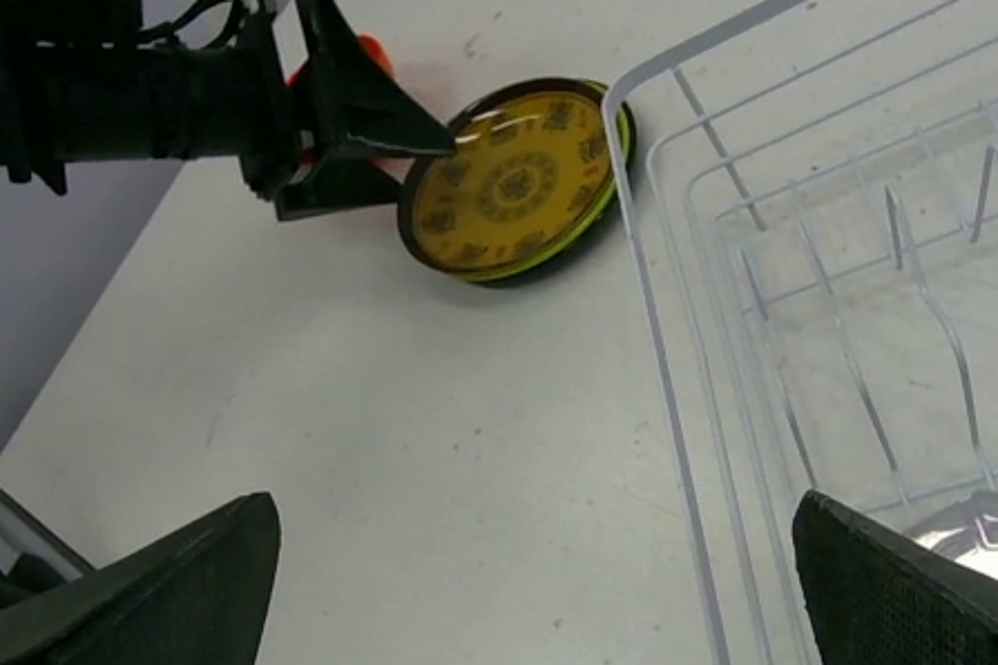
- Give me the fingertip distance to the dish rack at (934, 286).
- About 12 in straight-line.
